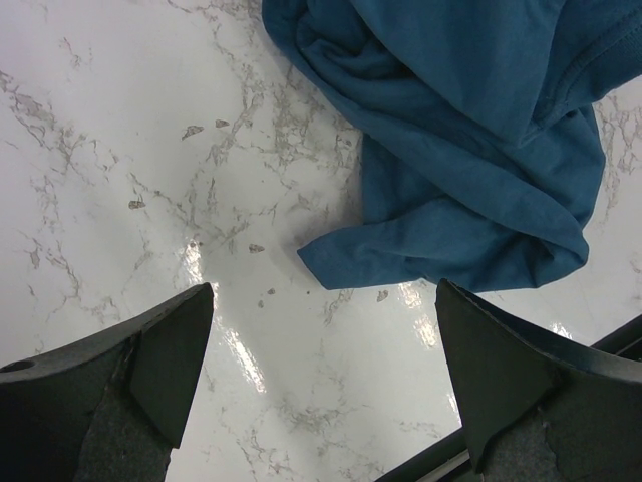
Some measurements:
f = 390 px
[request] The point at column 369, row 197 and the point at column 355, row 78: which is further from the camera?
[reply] the point at column 369, row 197
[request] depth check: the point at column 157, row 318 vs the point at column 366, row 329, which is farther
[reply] the point at column 366, row 329
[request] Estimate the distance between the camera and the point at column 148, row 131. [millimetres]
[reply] 262 millimetres
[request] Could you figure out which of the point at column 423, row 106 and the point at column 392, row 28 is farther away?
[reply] the point at column 423, row 106
